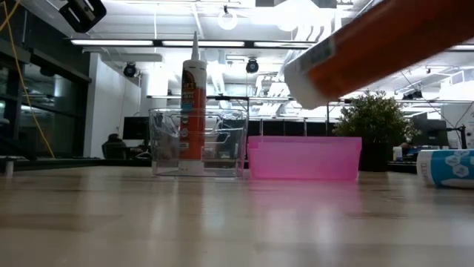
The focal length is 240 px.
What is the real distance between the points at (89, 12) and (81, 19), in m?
0.015
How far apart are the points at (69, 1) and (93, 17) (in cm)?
3.1
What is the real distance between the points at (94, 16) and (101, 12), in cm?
1.4
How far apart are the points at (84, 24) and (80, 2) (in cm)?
2.8
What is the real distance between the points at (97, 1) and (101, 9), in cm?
1.2
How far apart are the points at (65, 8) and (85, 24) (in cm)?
2.9
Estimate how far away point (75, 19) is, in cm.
31.8
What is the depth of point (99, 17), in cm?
34.8
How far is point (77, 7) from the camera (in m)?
0.333
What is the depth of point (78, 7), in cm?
33.3
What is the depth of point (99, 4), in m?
0.356
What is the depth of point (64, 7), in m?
0.309
